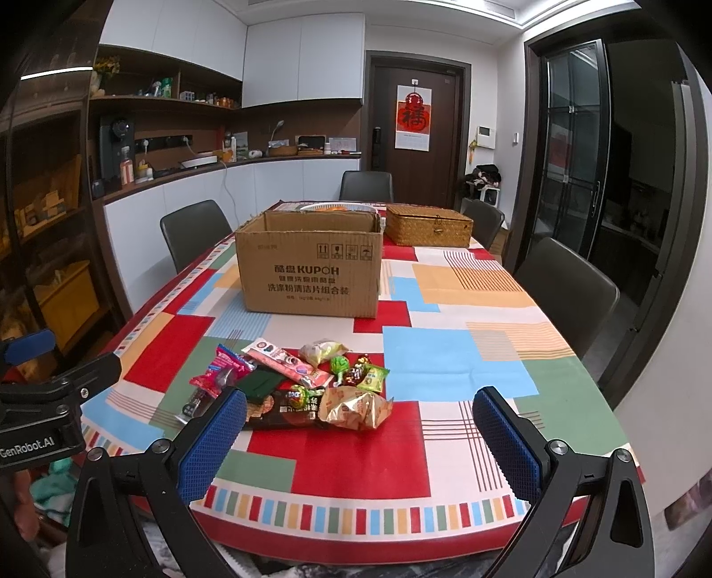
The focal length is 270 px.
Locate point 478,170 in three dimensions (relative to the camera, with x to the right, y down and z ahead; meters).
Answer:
(1.070, -1.234, 2.099)

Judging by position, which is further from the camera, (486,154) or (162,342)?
(486,154)

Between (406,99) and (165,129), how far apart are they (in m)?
2.067

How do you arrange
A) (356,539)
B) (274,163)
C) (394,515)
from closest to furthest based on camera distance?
1. (356,539)
2. (394,515)
3. (274,163)

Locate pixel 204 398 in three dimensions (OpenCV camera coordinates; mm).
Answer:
(-190, 112, 282)

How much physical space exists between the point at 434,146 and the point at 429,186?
415 mm

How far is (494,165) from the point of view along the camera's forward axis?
204.1 cm

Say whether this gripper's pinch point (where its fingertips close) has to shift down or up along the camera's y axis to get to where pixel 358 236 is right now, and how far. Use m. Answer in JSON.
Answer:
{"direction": "up", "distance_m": 0.135}

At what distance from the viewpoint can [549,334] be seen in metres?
0.432

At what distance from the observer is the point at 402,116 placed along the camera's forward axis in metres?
2.116

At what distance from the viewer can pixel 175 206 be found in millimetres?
1092

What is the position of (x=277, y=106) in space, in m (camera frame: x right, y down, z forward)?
(-0.712, -1.719, 1.820)

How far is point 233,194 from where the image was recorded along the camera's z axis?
170.6 cm

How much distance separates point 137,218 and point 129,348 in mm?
868

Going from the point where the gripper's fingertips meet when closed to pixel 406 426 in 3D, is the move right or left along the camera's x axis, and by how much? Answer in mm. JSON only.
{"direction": "right", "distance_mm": 51}

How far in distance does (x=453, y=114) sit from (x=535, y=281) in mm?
2298

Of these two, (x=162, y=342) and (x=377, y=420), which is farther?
(x=162, y=342)

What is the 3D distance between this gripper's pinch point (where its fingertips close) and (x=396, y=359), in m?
0.257

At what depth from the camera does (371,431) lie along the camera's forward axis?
0.277m

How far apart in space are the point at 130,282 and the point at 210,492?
109.1 centimetres

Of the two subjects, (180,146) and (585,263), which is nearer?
(585,263)

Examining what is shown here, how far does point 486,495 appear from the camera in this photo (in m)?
0.202

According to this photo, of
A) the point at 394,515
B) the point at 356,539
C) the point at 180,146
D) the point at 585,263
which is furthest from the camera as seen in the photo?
the point at 180,146

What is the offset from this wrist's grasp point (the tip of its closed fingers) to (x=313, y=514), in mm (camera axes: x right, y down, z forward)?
(-43, 150, 63)

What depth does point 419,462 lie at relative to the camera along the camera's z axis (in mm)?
243

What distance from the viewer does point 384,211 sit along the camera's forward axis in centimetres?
118.3

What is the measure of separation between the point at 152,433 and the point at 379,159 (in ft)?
8.761
